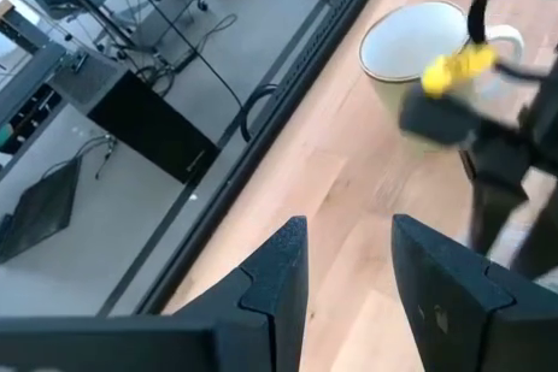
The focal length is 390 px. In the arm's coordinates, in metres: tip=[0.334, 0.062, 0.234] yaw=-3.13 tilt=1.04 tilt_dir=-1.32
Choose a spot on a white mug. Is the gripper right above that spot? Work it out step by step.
White mug: pixel (418, 34)
Where the gripper would land: (450, 365)
Gap right in the image ≈ 0.037 m (as if seen from straight overhead; perspective puts the point's pixel left of the landing spot)
Gap up in the image ≈ 0.230 m
Image right, in the arm's axes = (cos(yaw), sin(yaw)) = (cos(-3.13), sin(-3.13)) = (-1.000, -0.012)
Image up, in the arm's axes = (-sin(yaw), cos(yaw)) = (0.012, -1.000)
Move = gap right × image right + gap up × image up = 0.037 × (-1.000, -0.012) + 0.230 × (0.012, -1.000) = (-0.034, -0.230) m
Goal = tip + move = (0.334, 0.062) + (-0.034, -0.230) = (0.300, -0.168) m
Length of the move = √((-0.034)² + (-0.230)²) = 0.232 m
Lined up (within 0.02 m)? 0.232 ≥ 0.02, so no
